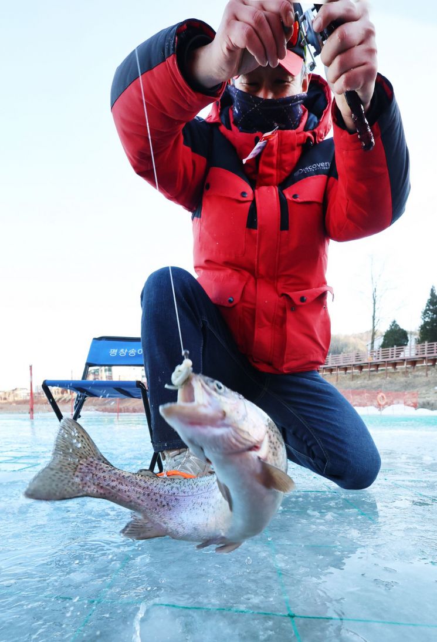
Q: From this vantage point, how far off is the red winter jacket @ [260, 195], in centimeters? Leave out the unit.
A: 136.6
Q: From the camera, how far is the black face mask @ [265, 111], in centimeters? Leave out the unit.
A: 133.8
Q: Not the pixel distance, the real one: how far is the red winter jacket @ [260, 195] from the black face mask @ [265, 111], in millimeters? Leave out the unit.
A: 200
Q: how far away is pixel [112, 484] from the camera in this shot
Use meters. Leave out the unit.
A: 0.819
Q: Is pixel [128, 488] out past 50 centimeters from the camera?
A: yep
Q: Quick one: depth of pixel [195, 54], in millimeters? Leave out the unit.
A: 951
